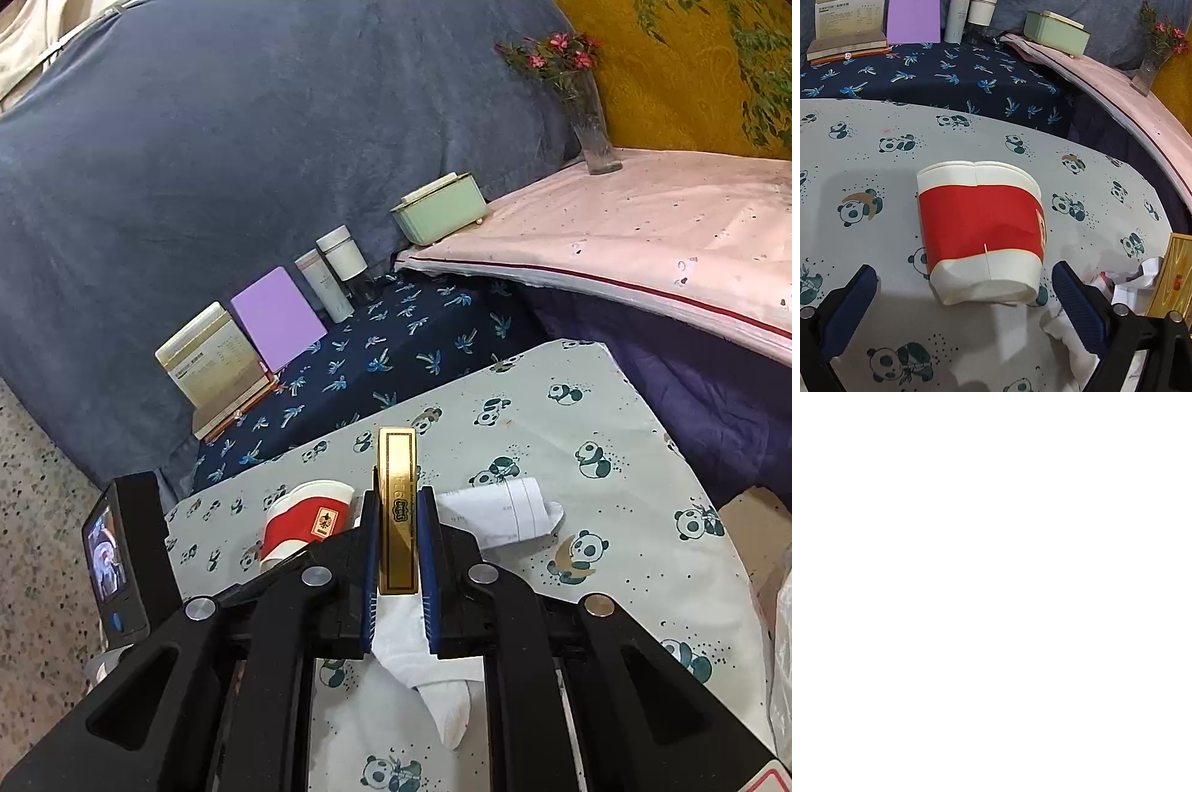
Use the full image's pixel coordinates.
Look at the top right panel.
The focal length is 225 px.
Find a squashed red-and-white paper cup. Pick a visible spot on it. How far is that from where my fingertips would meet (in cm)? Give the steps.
Where the fingertips would meet: pixel (962, 258), depth ≈ 13.1 cm
Squashed red-and-white paper cup: pixel (980, 240), depth ≈ 10.5 cm
Ahead = object depth - fingertip depth = 10.5 - 13.1 = -2.6 cm
Right of the fingertips ≈ 0.9 cm
Down from the fingertips ≈ -1.5 cm
Total distance = √(ahead² + right² + down²) = √((-2.6)² + 0.9² + (-1.5)²) = 3.1 cm
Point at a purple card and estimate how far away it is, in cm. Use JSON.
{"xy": [913, 14], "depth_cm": 48.4}
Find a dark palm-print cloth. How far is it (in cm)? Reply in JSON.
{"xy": [944, 72], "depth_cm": 40.8}
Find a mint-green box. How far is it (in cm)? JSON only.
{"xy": [1055, 32], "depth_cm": 49.1}
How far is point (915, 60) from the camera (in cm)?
42.8
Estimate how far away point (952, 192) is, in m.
0.126
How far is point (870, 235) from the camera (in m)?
0.141
